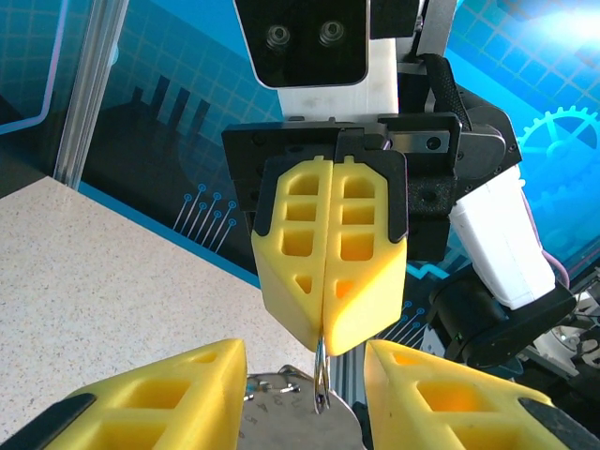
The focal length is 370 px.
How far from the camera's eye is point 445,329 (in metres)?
0.435

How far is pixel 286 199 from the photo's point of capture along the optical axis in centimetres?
12.7

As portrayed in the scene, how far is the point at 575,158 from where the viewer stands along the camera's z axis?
0.648 meters

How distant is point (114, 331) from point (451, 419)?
62.1 cm

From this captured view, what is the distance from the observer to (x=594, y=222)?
69.9 cm

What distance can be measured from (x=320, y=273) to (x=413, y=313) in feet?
2.682

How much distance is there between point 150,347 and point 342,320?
570 mm

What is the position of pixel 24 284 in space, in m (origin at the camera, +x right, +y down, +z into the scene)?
(-0.424, 0.093, 0.556)

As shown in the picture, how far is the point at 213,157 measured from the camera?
0.745m

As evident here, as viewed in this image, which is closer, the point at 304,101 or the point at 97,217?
the point at 304,101

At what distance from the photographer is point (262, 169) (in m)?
0.167

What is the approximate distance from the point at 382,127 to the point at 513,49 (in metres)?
0.587

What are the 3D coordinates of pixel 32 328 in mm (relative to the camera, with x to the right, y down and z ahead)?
(-381, 148, 514)

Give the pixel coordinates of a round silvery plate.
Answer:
(281, 417)

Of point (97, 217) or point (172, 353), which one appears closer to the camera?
point (172, 353)

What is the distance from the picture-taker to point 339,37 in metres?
0.123

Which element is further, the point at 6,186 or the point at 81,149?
the point at 81,149

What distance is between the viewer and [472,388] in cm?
6.7

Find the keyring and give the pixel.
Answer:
(321, 374)
